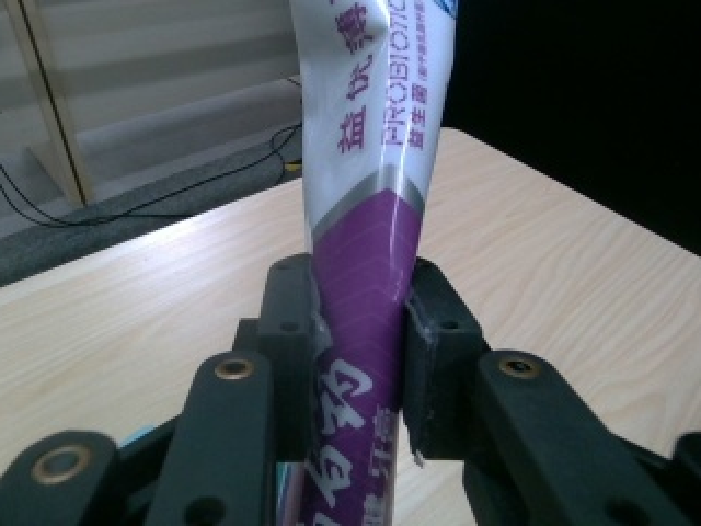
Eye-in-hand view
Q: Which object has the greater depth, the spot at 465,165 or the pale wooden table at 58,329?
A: the spot at 465,165
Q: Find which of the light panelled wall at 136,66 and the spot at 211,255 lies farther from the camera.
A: the light panelled wall at 136,66
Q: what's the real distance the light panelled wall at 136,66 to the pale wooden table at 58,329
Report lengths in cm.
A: 124.0 centimetres
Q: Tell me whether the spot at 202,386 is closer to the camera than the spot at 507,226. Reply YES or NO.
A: YES
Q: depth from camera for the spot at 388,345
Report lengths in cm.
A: 8.7 centimetres
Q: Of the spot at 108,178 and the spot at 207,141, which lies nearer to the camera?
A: the spot at 108,178
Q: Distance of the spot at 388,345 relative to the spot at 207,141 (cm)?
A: 186.6 centimetres
